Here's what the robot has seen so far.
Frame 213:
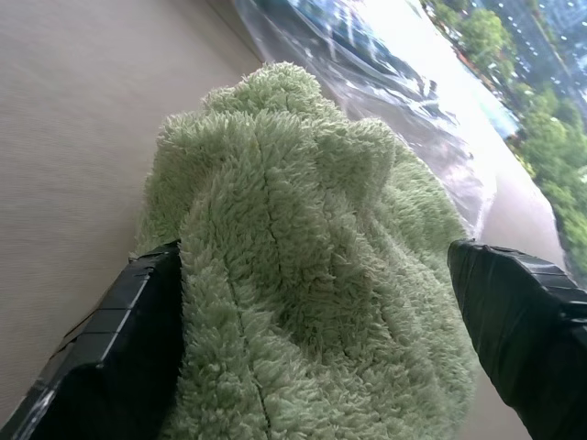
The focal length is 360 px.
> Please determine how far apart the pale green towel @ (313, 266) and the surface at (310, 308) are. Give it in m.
0.010 meters
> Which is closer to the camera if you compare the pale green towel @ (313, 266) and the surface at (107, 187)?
the pale green towel @ (313, 266)
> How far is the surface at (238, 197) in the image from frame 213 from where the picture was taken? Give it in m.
0.078 meters
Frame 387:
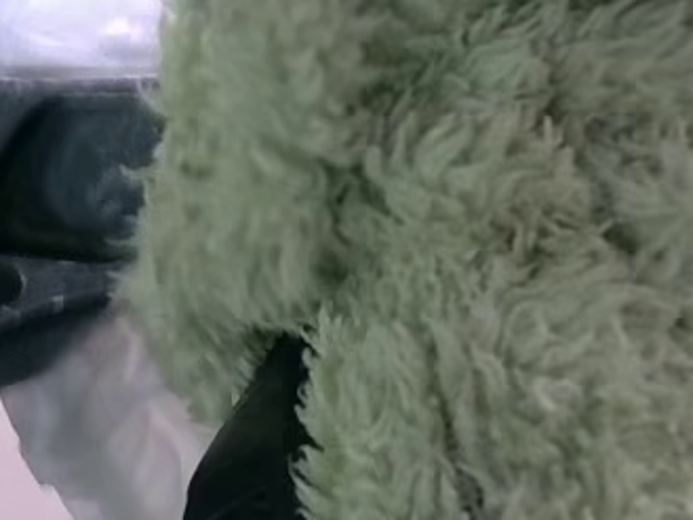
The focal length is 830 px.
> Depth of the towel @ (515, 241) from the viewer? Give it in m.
0.059 meters
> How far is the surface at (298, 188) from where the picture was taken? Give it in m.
0.064 meters
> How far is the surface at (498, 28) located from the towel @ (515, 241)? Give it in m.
0.016 meters
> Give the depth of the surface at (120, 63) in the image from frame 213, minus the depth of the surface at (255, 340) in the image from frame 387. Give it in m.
0.063 meters
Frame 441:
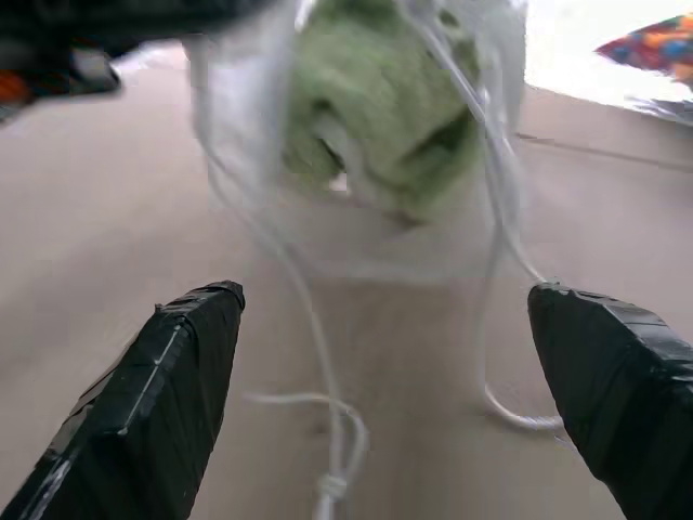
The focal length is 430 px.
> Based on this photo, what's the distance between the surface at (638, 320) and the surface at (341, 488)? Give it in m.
0.098 meters
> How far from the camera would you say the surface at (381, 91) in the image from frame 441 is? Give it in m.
0.153 meters
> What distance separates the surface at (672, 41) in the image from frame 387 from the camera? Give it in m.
0.060 meters
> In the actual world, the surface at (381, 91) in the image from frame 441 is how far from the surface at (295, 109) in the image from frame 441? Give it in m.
0.033 meters
